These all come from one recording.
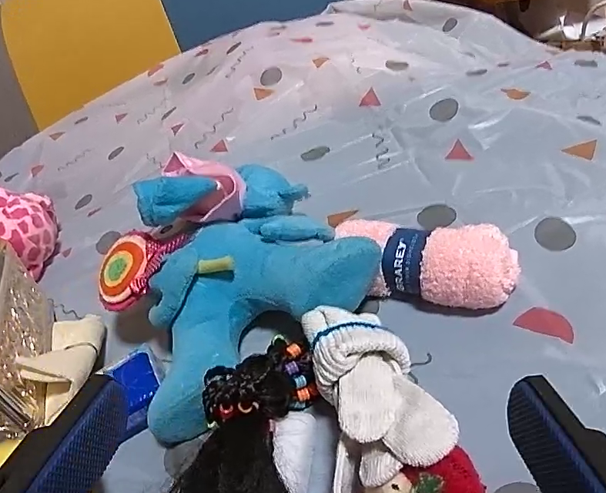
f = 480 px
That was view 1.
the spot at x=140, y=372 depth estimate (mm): 286
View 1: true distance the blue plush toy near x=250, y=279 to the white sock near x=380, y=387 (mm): 119
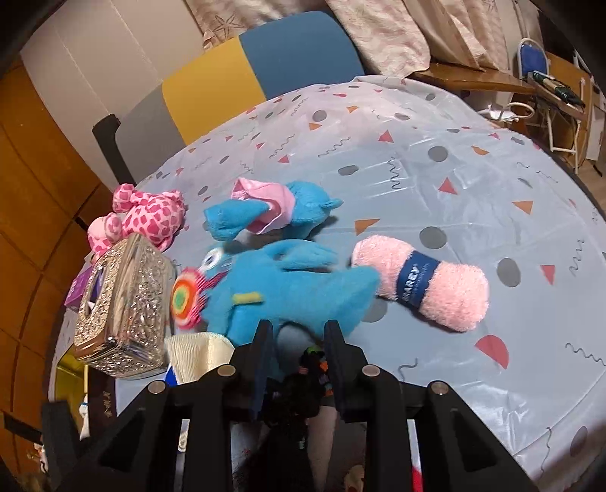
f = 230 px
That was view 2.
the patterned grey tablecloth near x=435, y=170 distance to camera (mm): 248
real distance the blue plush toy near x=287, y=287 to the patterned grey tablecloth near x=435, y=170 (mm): 248
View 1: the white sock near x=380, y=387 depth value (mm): 208
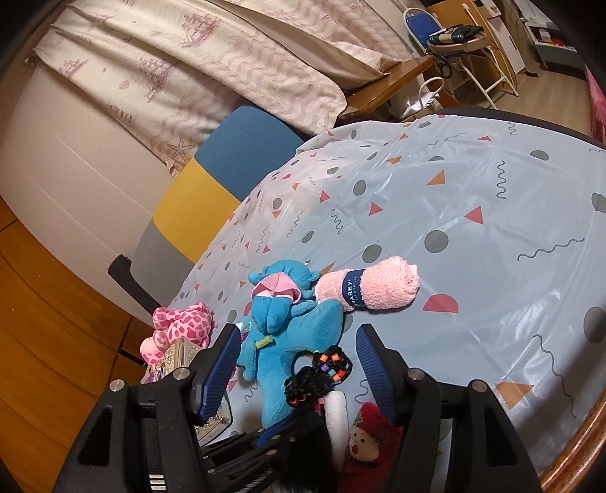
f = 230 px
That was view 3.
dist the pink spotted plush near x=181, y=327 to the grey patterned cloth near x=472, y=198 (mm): 561
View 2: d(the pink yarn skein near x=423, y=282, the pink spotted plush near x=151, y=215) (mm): 381
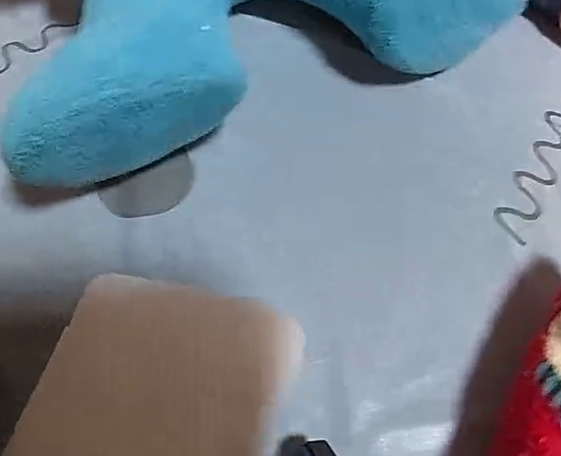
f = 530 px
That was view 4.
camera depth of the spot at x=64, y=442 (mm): 114
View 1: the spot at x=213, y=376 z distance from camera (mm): 244
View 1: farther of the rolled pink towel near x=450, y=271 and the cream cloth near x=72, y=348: cream cloth
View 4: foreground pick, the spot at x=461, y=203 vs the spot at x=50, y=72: spot at x=50, y=72
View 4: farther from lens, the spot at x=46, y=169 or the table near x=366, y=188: table near x=366, y=188
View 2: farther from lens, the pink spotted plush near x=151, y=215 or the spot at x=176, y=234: spot at x=176, y=234
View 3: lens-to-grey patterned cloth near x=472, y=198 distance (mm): 217
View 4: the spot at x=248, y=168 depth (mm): 153
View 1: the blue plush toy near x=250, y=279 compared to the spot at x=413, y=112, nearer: blue plush toy near x=250, y=279
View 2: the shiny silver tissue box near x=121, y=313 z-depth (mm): 183
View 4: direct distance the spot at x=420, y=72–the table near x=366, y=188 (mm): 48
